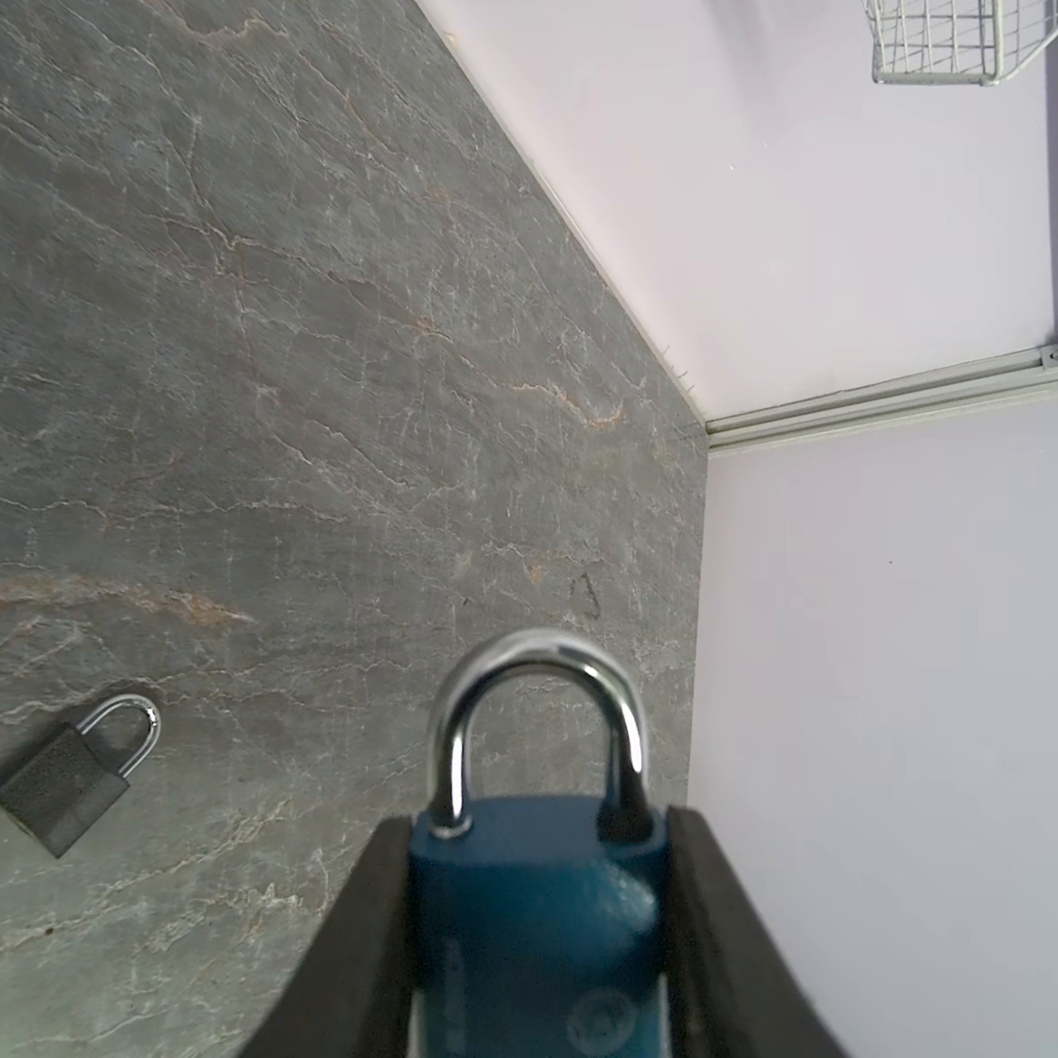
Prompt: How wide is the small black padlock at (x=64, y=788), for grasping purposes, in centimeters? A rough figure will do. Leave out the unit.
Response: 3

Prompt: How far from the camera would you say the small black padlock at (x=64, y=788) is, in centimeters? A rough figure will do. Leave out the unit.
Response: 21

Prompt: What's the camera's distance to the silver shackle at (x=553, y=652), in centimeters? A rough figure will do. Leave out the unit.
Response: 9

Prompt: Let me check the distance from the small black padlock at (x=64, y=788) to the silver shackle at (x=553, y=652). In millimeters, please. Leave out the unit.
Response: 212

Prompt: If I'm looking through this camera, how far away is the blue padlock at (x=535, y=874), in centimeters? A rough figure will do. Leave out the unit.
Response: 8

